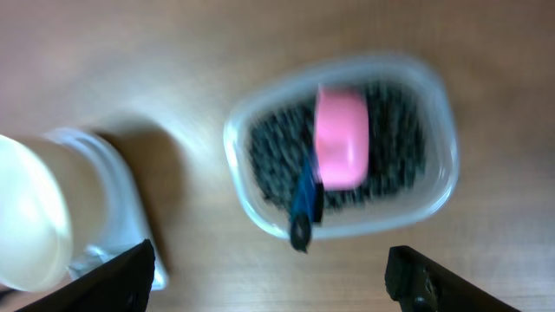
The pink scoop is roughly 38 millimetres across.
The longest measurement of the pink scoop is around 73 millimetres.
Seen from the camera, the pink scoop lies at a depth of 190 millimetres.
